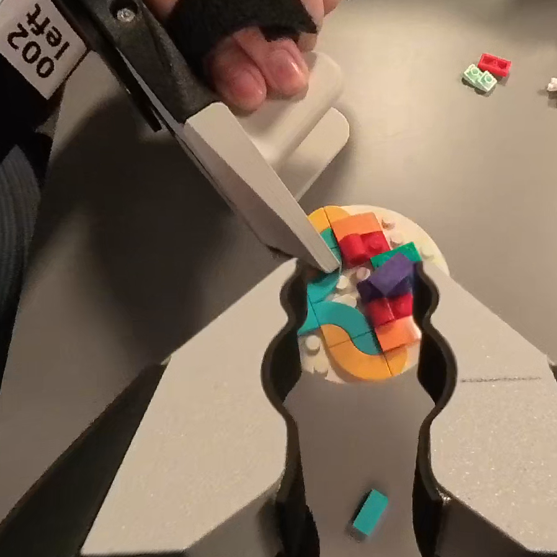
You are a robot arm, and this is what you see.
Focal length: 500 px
[request] Tell me the distance from the viewpoint to the point at (506, 328). Use a full sentence.
[reply] The distance between the lens and the point at (506, 328) is 9.7 cm.
[request] What distance separates the point at (255, 462) from the point at (268, 526)? Use a full sentence.
[reply] The point at (255, 462) and the point at (268, 526) sit about 1.0 cm from each other.
[request] Determine whether the point at (245, 213) or the point at (288, 436) is closer to the camera. Use a full sentence.
[reply] Between the point at (245, 213) and the point at (288, 436), the lens is nearest to the point at (288, 436).
[request] Range to the point at (105, 473)? Use a full sentence.
[reply] The range from the camera to the point at (105, 473) is 7.8 cm.
